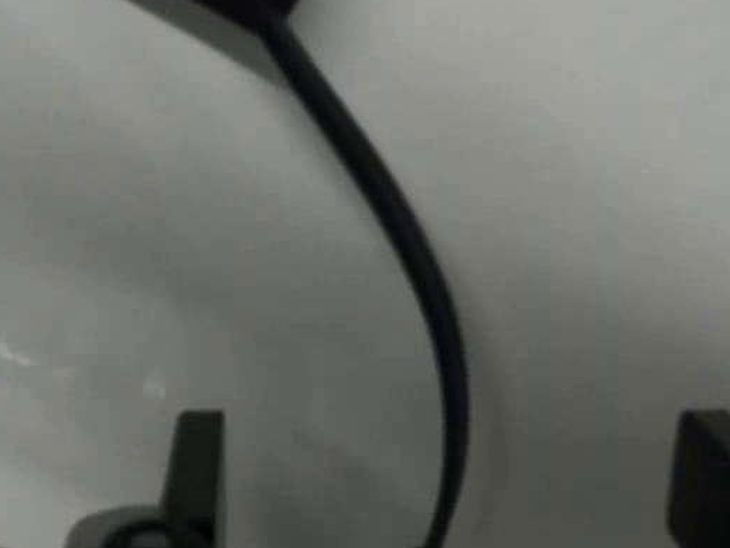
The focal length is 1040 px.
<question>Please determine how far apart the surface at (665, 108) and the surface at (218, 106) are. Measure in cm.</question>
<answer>7.4 cm</answer>
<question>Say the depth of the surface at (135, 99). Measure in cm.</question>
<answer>18.1 cm</answer>
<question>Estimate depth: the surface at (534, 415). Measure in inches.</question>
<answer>8.4 in</answer>
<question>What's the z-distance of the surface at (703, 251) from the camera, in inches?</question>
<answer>7.4 in</answer>
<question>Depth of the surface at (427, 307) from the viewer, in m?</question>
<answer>0.198 m</answer>
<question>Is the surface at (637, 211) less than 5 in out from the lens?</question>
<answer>No</answer>
